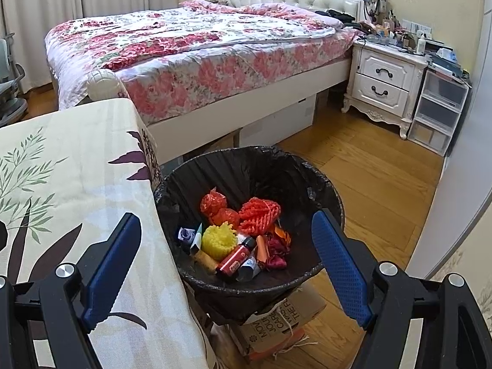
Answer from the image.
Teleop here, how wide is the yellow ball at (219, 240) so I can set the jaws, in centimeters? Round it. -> 5 cm or so.
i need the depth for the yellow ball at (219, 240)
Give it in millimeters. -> About 362 mm.
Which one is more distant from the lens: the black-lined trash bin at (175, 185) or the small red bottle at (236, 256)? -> The black-lined trash bin sits farther back.
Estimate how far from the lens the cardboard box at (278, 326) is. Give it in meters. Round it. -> Estimated at 0.43 m.
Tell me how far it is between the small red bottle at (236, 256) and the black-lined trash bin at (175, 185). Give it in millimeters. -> Roughly 143 mm.
